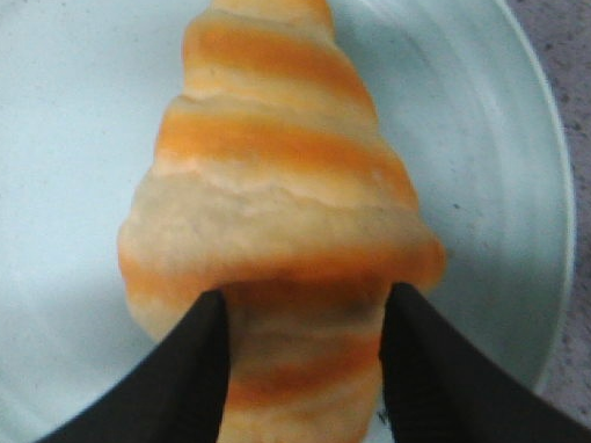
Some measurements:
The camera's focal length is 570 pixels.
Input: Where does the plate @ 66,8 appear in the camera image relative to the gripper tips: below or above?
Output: above
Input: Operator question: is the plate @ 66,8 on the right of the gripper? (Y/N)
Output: N
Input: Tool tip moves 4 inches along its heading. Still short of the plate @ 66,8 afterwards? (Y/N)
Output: N
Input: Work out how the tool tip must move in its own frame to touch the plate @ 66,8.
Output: 2.8 inches to the left; 2.3 inches up; 2.9 inches forward
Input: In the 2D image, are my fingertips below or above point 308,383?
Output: above
